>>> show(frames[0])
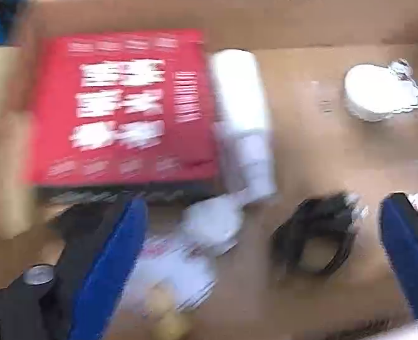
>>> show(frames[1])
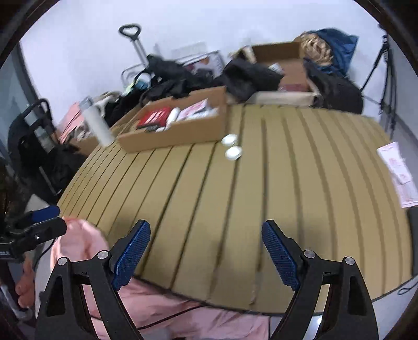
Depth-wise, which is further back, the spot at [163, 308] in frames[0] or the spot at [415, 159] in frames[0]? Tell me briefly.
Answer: The spot at [415, 159] in frames[0], I'd say.
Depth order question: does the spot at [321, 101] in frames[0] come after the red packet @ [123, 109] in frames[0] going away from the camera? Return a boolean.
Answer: true
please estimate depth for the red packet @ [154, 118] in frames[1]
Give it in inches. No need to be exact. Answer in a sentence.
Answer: It's about 20 in away.
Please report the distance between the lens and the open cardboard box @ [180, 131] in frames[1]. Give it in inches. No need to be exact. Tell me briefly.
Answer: Depth: 15 in.
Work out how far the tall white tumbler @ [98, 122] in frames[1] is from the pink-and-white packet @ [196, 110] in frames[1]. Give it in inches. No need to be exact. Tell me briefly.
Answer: Estimated: 15 in.
